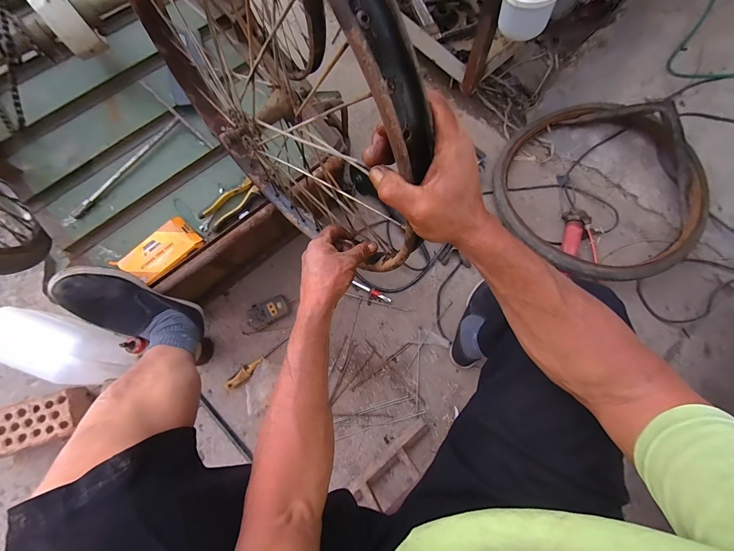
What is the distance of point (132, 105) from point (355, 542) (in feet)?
3.00

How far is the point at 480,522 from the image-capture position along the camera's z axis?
32.9cm

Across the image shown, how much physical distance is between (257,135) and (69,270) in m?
0.40

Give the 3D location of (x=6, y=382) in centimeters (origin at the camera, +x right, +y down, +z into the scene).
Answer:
(-99.6, 29.6, 85.8)

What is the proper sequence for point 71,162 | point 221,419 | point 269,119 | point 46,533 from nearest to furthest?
point 46,533 < point 269,119 < point 71,162 < point 221,419

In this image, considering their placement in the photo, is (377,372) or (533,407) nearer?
(533,407)

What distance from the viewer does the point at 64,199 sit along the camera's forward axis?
2.112 feet

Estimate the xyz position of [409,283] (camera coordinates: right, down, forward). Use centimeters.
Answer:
(12.4, 2.5, 91.6)

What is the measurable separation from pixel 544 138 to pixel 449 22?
510 mm

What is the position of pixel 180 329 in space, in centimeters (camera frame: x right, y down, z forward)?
(-34.1, 9.9, 57.0)

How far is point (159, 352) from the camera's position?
0.50 m

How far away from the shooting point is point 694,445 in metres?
0.23

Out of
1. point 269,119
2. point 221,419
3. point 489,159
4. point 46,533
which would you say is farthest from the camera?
point 489,159

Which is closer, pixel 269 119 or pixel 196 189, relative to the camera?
pixel 269 119

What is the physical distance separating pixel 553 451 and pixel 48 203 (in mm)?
984

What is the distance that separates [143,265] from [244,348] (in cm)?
35.4

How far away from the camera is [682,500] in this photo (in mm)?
228

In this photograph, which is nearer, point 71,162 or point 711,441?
point 711,441

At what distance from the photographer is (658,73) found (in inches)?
39.15

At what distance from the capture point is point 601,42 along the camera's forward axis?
1035 millimetres

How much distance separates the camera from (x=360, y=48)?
0.19 m

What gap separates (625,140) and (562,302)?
102.4cm

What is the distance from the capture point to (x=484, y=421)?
0.44 m
